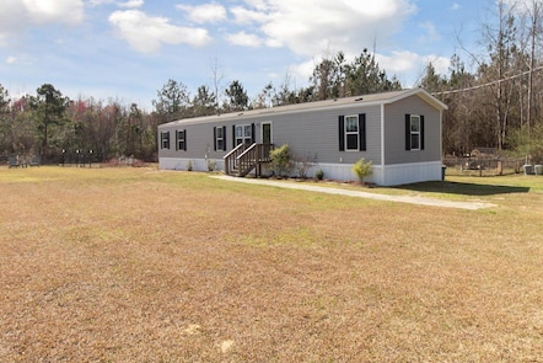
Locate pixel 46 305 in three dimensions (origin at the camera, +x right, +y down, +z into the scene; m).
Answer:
(-2.05, 1.12, 4.08)

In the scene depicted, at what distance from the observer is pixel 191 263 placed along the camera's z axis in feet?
17.4

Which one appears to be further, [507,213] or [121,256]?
[507,213]

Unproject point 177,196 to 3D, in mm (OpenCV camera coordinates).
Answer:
(-2663, 397, 12241)

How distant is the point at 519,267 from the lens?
472 centimetres

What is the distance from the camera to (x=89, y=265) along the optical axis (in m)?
5.33

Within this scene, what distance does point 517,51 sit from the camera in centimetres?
2413

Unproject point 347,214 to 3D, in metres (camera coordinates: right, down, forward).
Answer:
(1.57, 0.67, 8.57)

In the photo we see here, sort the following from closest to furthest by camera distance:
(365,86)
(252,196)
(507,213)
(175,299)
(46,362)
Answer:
(46,362)
(175,299)
(507,213)
(252,196)
(365,86)

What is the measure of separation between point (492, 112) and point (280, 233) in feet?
79.6

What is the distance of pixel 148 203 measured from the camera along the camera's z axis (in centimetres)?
1077

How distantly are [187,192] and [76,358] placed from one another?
1016cm

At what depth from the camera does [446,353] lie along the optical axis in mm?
2937

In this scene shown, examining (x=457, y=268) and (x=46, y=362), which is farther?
(x=457, y=268)

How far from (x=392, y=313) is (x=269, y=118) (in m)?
15.5

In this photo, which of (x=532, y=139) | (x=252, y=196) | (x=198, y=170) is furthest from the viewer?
(x=198, y=170)

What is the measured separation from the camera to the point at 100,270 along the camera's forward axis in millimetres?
5115

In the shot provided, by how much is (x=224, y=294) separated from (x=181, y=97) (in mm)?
37750

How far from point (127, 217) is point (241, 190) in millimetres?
5241

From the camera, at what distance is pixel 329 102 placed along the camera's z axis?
1616 centimetres

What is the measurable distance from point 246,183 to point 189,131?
10418 millimetres

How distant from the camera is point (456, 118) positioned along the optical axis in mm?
26976

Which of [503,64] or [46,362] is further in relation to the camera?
[503,64]
